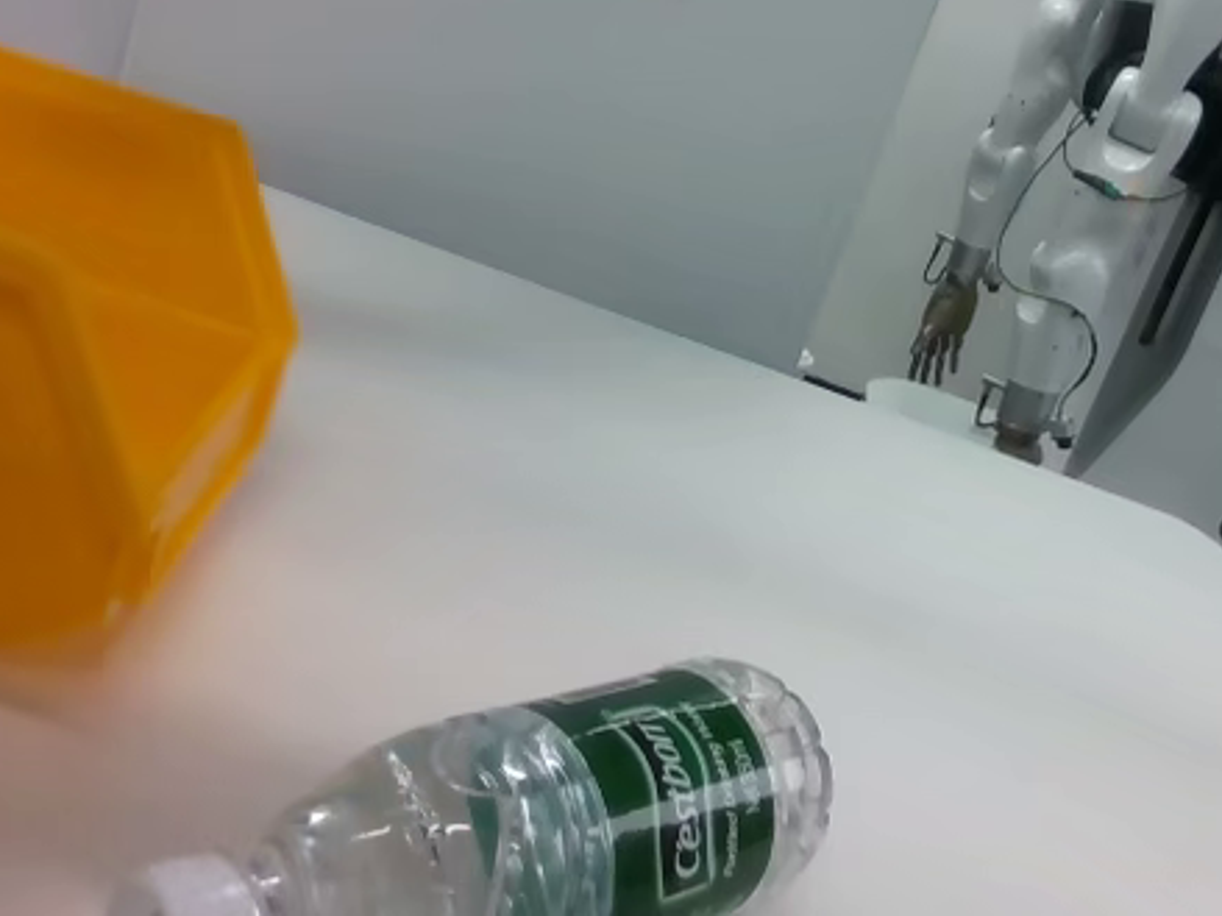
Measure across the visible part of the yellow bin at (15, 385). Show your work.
Real size ~ 17.3 cm
Opposite edges: (44, 62), (44, 669)
Size in the image = 669 - 62 = 607 px
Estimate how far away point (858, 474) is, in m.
0.735
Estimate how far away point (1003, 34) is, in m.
2.511
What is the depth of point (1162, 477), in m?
1.997
